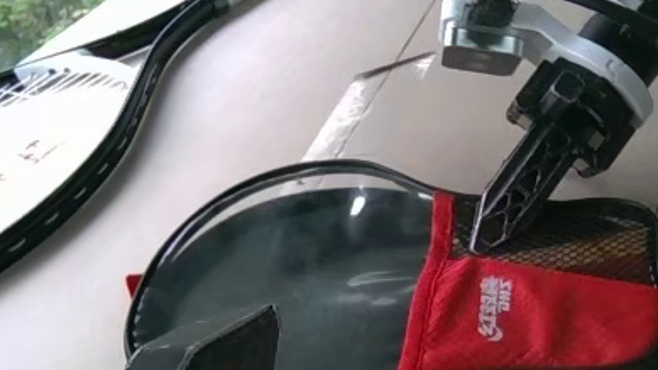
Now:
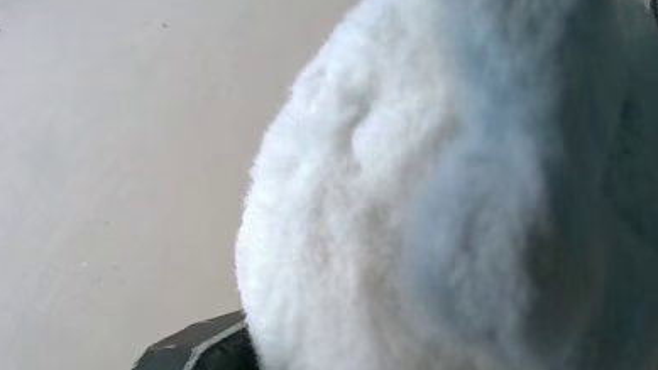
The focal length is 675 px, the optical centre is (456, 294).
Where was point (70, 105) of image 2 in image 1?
out of view
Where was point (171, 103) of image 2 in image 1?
out of view
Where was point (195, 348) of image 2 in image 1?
on the gripper
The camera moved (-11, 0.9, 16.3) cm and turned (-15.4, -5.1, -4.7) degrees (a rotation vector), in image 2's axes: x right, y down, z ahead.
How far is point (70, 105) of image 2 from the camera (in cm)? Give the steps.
Same point in image 1: out of view, so can't triangulate
Depth by eye ≈ 16.9 cm
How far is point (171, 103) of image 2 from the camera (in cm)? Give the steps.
Same point in image 1: out of view, so can't triangulate
Depth by eye ≈ 16.5 cm
